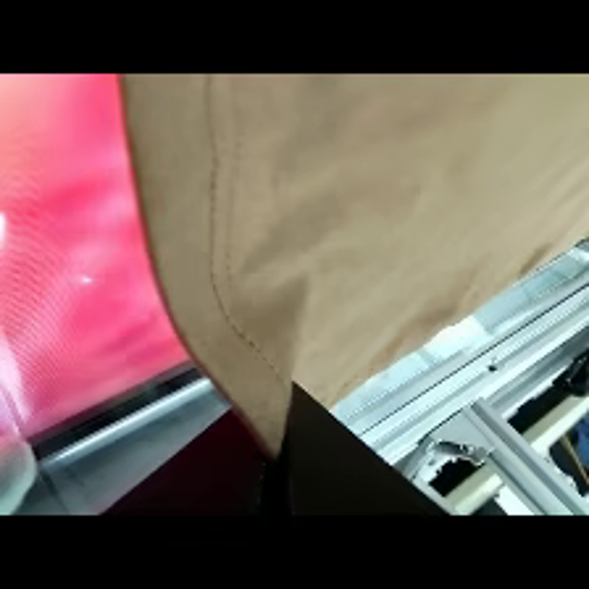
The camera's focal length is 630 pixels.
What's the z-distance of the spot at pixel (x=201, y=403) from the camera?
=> The camera is 230 millimetres from the spot at pixel (x=201, y=403).
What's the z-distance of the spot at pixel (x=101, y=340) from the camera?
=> The camera is 179 millimetres from the spot at pixel (x=101, y=340).
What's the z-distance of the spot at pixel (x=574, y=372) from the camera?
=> The camera is 647 millimetres from the spot at pixel (x=574, y=372).
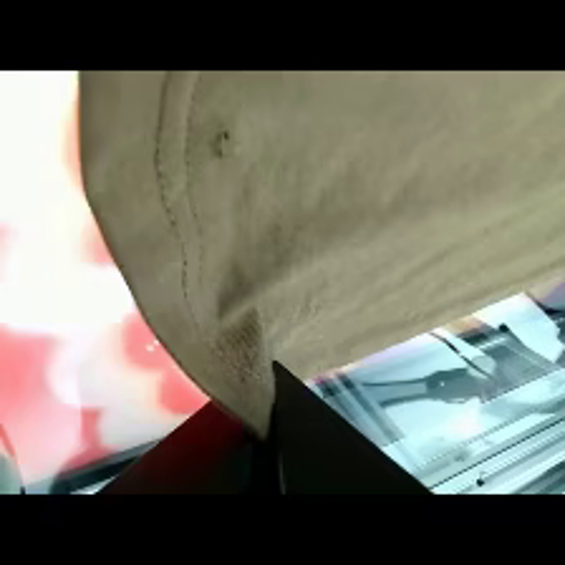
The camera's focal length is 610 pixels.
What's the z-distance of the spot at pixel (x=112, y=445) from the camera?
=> The camera is 215 millimetres from the spot at pixel (x=112, y=445).
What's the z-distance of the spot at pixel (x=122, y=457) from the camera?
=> The camera is 223 millimetres from the spot at pixel (x=122, y=457).
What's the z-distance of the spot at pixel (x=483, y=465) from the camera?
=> The camera is 395 millimetres from the spot at pixel (x=483, y=465).
